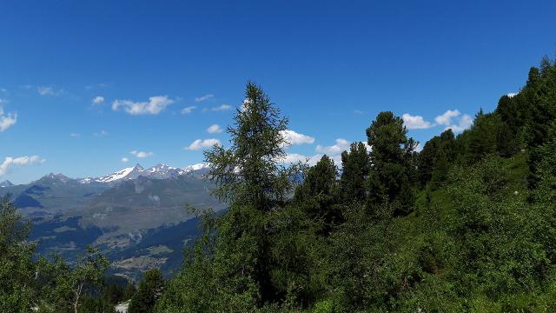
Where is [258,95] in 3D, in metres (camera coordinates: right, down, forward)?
(-1.55, -4.86, 29.75)

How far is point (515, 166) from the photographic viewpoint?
6419 centimetres

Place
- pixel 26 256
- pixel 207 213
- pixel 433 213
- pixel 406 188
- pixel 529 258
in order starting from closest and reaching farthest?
pixel 529 258 < pixel 207 213 < pixel 26 256 < pixel 433 213 < pixel 406 188

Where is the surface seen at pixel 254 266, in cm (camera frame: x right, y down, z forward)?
(-166, 794, 2706)

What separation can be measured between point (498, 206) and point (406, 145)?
53363mm

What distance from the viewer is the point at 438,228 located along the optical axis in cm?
4059

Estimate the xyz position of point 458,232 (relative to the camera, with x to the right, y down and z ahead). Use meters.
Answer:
(11.38, 4.80, 23.66)

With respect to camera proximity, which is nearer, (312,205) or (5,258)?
(312,205)

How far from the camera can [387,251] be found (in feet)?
86.0

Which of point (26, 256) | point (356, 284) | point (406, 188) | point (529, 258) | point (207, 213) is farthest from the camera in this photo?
point (406, 188)

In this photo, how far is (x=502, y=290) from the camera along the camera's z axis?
62.6ft

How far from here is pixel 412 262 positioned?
24906 mm

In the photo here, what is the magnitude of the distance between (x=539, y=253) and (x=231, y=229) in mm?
18434

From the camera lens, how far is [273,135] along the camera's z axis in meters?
28.9

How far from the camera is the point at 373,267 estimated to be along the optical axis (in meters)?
23.4

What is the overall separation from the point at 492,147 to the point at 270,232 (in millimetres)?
58513

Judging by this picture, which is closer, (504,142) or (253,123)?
(253,123)

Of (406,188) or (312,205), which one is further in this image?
(406,188)

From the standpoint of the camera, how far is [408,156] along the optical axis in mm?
75062

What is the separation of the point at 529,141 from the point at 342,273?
38.0 metres

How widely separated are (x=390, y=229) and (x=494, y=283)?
508 inches

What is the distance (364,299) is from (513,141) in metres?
66.1

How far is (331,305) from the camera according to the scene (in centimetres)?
2881
